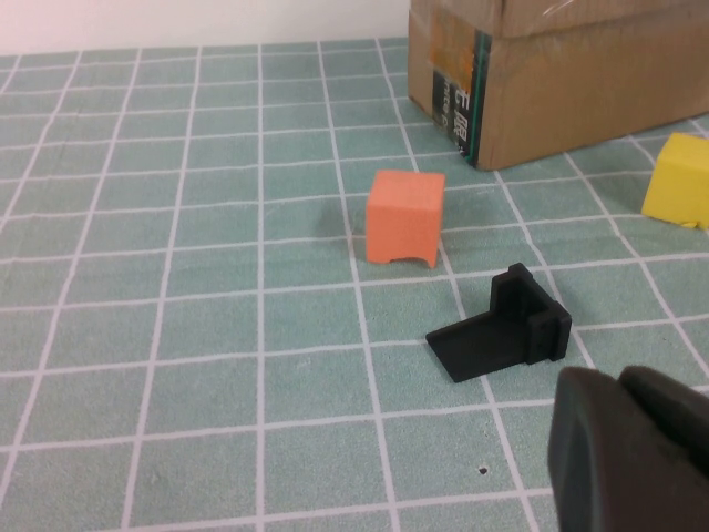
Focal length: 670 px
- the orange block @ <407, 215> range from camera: 32.8 cm
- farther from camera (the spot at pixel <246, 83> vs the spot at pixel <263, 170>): the spot at pixel <246, 83>
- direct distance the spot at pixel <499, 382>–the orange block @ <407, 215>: 9.3 cm
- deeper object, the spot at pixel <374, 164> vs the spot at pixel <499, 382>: the spot at pixel <374, 164>
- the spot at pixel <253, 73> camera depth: 52.8 cm
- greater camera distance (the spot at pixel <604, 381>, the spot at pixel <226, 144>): the spot at pixel <226, 144>
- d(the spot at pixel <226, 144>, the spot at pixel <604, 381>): 38.1 cm
